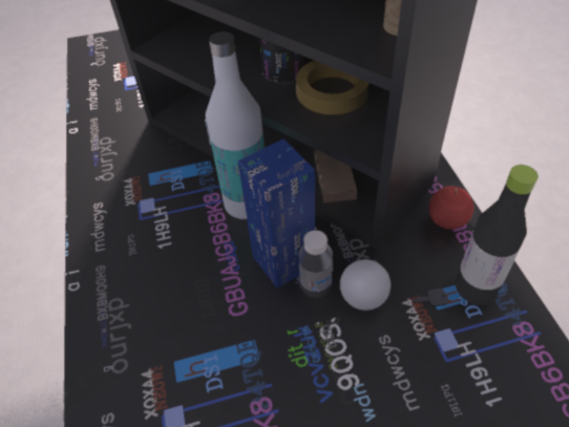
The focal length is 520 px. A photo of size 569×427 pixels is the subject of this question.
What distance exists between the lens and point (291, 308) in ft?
2.422

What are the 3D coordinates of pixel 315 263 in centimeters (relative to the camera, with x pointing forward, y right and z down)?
(69.0, 4.1, 6.6)

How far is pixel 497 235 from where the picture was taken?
2.029 ft

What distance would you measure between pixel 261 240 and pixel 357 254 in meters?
0.163

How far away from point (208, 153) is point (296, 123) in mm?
251

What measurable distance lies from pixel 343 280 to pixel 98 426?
35.5 centimetres

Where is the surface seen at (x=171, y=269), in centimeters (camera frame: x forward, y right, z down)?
(79.3, -16.9, 8.4)

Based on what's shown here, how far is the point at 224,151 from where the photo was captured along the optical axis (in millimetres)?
742

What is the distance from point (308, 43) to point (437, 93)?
0.182 m

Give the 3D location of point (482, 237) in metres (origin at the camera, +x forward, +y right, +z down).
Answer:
(0.635, 0.243, 0.030)

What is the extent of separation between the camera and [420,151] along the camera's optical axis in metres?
0.728

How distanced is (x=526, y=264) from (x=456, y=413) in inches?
53.77

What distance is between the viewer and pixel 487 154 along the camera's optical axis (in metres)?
2.199

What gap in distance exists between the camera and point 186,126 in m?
0.983

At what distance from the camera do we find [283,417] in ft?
2.104

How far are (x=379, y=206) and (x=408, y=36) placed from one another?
265mm

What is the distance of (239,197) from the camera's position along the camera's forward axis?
0.811 meters

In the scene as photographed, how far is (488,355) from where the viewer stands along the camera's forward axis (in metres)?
0.677
